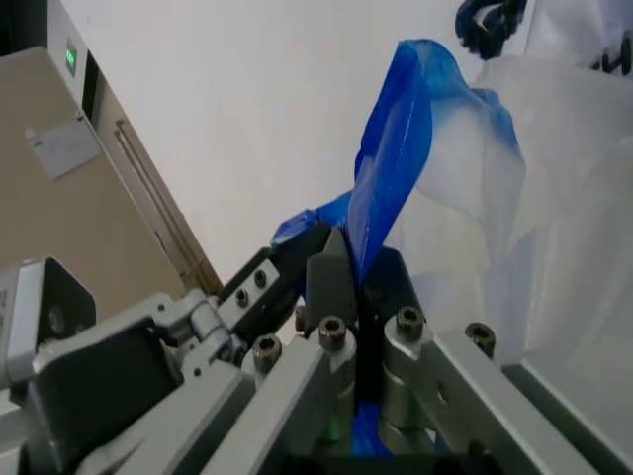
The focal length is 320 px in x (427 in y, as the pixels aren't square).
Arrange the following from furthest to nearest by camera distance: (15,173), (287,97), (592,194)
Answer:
(15,173) > (287,97) > (592,194)

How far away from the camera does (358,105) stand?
1.364 ft

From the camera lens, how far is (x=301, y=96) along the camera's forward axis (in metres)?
0.46

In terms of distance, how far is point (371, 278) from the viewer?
0.11 metres

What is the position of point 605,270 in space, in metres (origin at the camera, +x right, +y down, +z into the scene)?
(0.262, 0.020, 0.282)

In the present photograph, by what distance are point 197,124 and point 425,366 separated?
0.61 metres

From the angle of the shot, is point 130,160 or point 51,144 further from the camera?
point 130,160

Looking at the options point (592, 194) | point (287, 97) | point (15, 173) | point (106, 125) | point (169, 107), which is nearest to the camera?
point (592, 194)

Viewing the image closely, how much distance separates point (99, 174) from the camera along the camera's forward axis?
1.82 m

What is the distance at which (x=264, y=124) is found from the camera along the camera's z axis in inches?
20.39

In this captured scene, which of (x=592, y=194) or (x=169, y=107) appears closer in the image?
(x=592, y=194)

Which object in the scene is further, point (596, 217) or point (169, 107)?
point (169, 107)

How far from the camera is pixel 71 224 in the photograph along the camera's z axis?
1.67 m

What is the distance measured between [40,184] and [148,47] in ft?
4.80

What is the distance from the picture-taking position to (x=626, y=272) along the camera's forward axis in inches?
10.45

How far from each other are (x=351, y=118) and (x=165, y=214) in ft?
10.92

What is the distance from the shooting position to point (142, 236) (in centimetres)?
194.2

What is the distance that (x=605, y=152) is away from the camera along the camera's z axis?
0.26 metres

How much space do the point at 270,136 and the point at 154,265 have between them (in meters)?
1.71

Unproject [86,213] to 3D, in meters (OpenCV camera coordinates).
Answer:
(-1.237, -0.111, 1.735)

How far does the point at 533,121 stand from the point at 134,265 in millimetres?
2017

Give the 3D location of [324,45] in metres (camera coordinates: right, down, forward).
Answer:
(0.016, -0.188, 0.410)

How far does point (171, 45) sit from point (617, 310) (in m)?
0.67
